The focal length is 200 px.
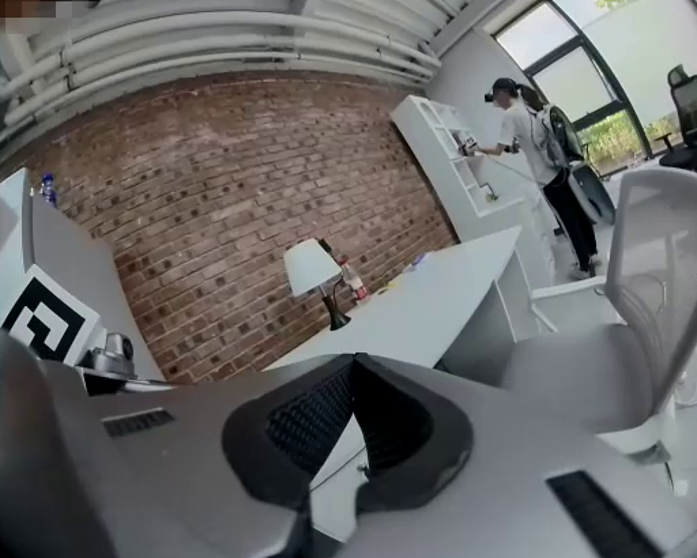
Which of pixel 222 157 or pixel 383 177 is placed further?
pixel 383 177

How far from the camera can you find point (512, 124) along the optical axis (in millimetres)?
915

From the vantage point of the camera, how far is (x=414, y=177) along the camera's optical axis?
4.954 feet

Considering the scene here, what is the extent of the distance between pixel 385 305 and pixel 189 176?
3.597 ft

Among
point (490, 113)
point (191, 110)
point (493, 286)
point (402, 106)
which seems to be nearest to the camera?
point (493, 286)

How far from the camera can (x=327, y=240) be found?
109.8cm

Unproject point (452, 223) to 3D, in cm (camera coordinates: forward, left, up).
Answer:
(164.5, -91.9, 47.2)

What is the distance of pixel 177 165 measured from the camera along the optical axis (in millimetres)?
763

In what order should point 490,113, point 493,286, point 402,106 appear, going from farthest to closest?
1. point 490,113
2. point 402,106
3. point 493,286

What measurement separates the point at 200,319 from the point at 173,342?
158mm

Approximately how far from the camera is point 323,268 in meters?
0.728

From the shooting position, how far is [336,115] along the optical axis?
123.9cm

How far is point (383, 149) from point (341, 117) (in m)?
0.405

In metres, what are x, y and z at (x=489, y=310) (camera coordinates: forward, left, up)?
(0.689, -0.529, -0.133)

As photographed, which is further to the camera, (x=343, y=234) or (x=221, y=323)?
(x=343, y=234)

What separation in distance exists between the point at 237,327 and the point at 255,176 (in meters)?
0.753

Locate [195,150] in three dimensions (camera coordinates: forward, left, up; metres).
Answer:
(0.805, 0.806, 0.638)

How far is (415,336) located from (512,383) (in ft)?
1.231

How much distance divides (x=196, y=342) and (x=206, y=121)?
1.148 meters

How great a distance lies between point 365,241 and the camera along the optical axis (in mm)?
1206

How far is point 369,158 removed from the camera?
1.318 metres

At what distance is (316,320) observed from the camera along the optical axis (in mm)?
1019

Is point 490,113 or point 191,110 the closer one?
point 191,110
